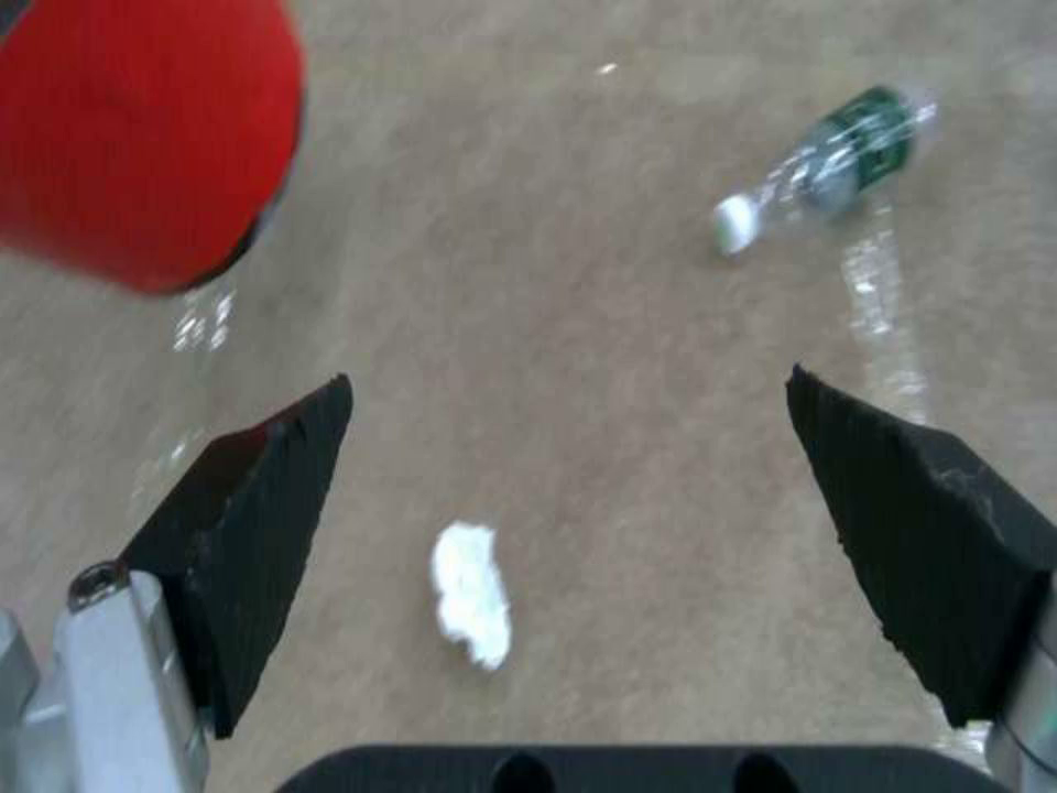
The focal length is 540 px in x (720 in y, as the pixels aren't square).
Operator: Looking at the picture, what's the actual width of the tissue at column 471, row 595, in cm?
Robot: 4.4 centimetres
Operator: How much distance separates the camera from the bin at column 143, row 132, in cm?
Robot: 21.0 centimetres
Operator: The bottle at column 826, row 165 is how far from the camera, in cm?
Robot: 39.9 centimetres
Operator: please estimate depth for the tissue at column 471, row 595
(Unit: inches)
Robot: 13.1 inches
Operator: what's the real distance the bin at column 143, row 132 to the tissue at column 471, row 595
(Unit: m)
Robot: 0.241 metres
